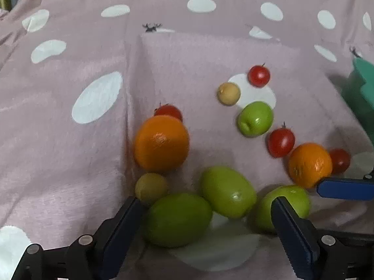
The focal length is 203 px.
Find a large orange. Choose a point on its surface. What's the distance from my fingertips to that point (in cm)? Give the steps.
Where the fingertips would meet: at (206, 197), depth ≈ 13.1 cm
Large orange: at (161, 142), depth ≈ 14.3 cm
Ahead = object depth - fingertip depth = 14.3 - 13.1 = 1.2 cm
Right of the fingertips ≈ -3.2 cm
Down from the fingertips ≈ -3.6 cm
Total distance = √(ahead² + right² + down²) = √(1.2² + (-3.2)² + (-3.6)²) = 5.0 cm
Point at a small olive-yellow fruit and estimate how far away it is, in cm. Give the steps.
Position in the image: (151, 188)
Edges: (134, 188), (169, 188)
Apparent size = 169 - 134 = 35 px
Actual size ≈ 2.5 cm
Depth = focal length × actual size / apparent size = 203 × 2.5 / 35 = 14.5 cm
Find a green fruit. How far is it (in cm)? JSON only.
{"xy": [177, 219], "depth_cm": 11.5}
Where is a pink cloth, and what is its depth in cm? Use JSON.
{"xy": [77, 167], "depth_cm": 14.1}
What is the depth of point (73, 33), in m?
0.279
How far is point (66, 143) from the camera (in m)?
0.158
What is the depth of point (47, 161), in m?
0.145
